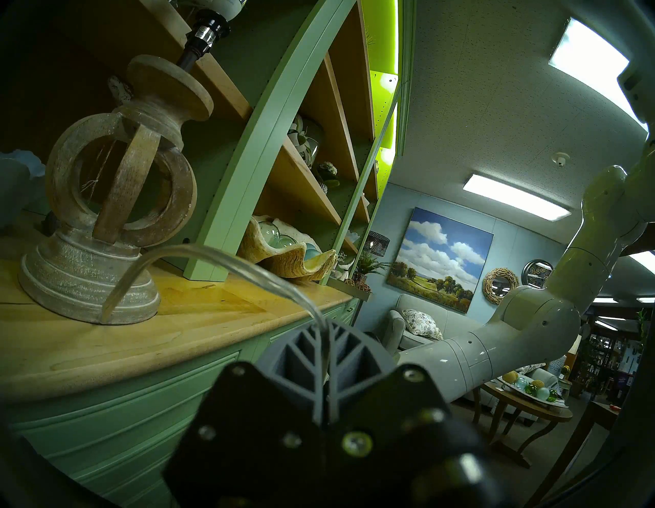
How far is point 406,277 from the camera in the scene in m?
3.720

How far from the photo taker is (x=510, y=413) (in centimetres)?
232.1

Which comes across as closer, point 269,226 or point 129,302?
point 129,302

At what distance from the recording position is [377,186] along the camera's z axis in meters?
1.941

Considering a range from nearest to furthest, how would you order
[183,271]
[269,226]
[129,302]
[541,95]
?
[129,302]
[183,271]
[269,226]
[541,95]

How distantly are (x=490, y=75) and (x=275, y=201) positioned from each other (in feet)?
6.074

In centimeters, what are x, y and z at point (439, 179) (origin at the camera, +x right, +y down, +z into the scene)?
(156.3, -104.4, 333.4)

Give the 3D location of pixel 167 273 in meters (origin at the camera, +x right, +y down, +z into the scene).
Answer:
(-0.259, 0.030, 0.382)

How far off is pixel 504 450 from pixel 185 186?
2.704 m

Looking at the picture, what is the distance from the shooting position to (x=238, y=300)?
0.408 m

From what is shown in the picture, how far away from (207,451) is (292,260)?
0.726 metres

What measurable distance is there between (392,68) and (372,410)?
1.778m

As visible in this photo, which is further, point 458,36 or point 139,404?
point 458,36

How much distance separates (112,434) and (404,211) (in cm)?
402.3

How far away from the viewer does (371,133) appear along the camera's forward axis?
1304 mm

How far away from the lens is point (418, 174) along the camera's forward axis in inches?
133.61

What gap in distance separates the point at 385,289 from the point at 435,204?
1.541 meters

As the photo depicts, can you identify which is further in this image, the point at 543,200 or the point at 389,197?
the point at 389,197

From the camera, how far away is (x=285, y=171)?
750mm

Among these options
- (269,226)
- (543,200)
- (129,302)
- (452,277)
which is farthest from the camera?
(452,277)

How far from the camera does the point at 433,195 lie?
151.78 inches

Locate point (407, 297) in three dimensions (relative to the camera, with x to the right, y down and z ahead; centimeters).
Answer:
(116.3, 60.7, 353.2)

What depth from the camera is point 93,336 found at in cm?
14.8
